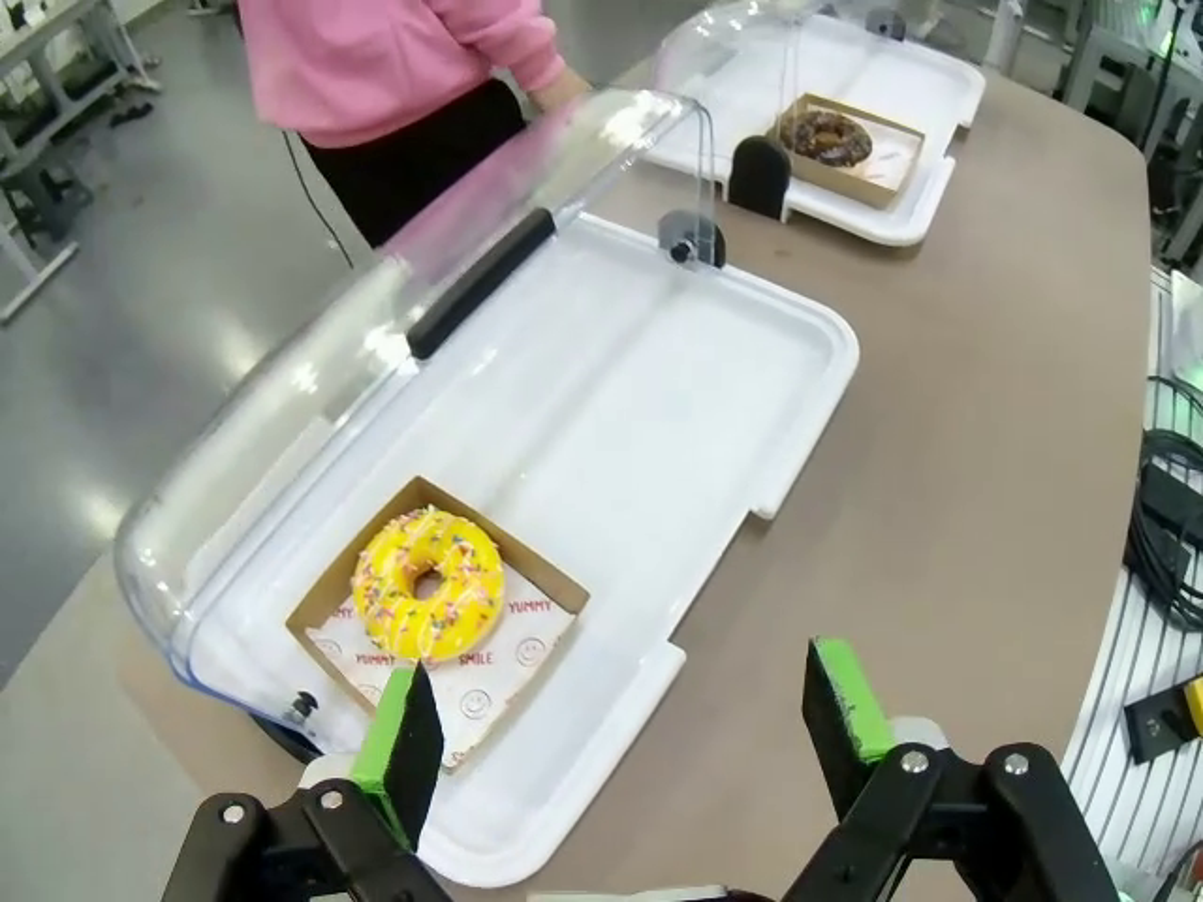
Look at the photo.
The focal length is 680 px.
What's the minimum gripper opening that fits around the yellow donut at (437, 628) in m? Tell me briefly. 0.093 m wide.
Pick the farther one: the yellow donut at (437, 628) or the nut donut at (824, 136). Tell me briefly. The nut donut, it's more distant.
